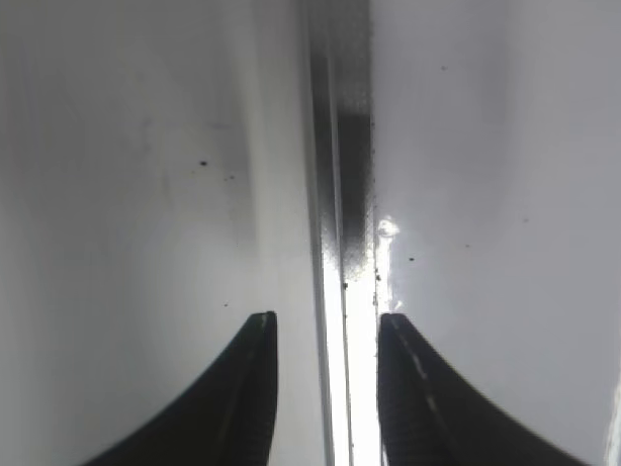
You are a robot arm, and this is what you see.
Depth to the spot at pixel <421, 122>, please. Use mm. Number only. 140
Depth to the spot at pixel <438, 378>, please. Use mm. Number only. 87
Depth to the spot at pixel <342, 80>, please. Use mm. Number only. 135
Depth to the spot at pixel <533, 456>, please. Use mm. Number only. 65
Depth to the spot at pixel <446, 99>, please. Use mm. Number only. 138
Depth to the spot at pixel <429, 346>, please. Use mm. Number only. 99
